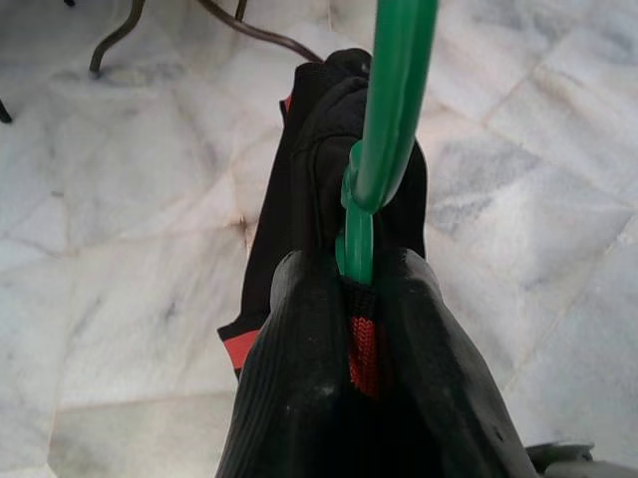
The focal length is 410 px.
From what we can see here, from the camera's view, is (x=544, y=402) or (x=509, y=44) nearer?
(x=544, y=402)

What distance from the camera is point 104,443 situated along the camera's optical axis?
66.3 centimetres

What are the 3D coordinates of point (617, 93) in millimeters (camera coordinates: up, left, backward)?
(279, -559, -759)

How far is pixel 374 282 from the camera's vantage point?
0.247 ft

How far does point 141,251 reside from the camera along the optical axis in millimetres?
782

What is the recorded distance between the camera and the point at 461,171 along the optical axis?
73.8cm

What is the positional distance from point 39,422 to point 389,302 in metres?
0.856

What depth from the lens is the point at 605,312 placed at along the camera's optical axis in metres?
0.624

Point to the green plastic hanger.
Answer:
(384, 130)

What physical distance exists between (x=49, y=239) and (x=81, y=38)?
53.4cm

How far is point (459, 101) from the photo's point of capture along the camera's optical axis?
2.605 ft

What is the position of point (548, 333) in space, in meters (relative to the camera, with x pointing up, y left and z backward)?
(-0.145, -0.353, -0.625)

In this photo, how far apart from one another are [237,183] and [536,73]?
63.3cm

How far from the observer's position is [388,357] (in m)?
0.062

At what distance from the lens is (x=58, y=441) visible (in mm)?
676

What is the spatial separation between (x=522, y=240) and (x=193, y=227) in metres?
0.598
